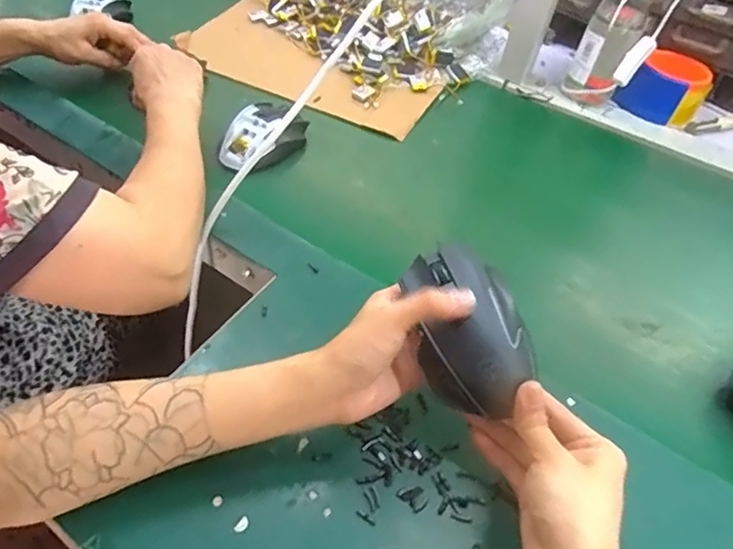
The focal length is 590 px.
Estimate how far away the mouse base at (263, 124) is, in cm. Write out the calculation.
Endpoints: (221, 142), (306, 142)
Real size ~ 9.5 cm
Apparent size = 306 - 221 = 85 px
Depth = focal length * real size / apparent size = 590 * 9.5 / 85 = 65.9 cm
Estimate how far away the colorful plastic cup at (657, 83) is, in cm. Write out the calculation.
Endpoints: (637, 69), (703, 103)
Real size ~ 9.7 cm
Apparent size = sqrt((703 - 637)**2 + (103 - 69)**2) = 74 px
Depth = focal length * real size / apparent size = 590 * 9.7 / 74 = 77.3 cm
